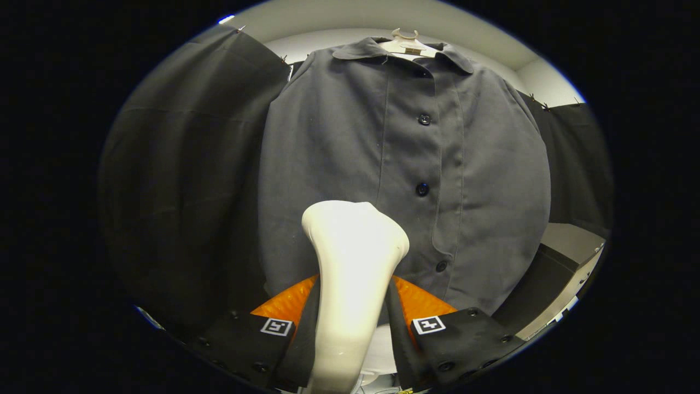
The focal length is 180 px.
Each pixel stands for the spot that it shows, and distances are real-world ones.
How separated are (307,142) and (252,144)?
75.2 centimetres

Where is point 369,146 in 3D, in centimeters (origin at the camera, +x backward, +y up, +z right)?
(-21.4, 8.2, 1.8)

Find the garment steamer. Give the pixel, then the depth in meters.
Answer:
(353, 273), 0.115 meters

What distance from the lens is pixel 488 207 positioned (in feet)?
0.641

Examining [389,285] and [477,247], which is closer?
[389,285]

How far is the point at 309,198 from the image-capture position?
8.36 inches

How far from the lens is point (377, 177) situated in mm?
213

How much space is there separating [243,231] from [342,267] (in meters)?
0.814

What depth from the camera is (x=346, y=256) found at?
0.410 feet

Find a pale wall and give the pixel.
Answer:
(328, 41)

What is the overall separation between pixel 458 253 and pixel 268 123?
0.317m

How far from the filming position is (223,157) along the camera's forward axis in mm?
583

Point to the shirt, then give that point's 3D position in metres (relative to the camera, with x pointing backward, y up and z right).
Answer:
(404, 180), at (-0.210, 0.032, 0.061)

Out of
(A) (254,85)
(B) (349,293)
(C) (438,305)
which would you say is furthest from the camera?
(A) (254,85)

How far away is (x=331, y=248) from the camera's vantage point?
13.1 centimetres

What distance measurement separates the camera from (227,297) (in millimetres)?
565

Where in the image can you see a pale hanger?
(407, 44)

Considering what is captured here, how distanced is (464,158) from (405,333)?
0.227 m

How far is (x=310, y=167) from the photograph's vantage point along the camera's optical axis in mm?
213

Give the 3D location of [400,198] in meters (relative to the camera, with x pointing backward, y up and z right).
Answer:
(-0.211, 0.008, 0.054)

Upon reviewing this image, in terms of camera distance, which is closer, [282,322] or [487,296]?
[282,322]
